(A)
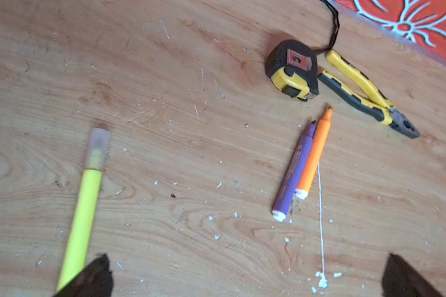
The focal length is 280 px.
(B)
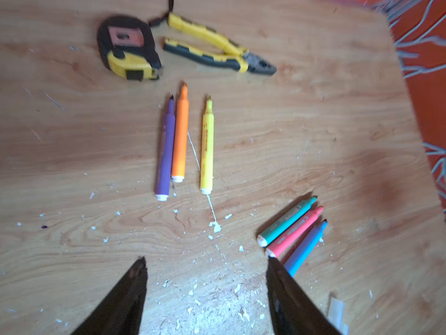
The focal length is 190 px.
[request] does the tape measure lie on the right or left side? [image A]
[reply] right
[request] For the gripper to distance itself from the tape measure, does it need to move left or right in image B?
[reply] right
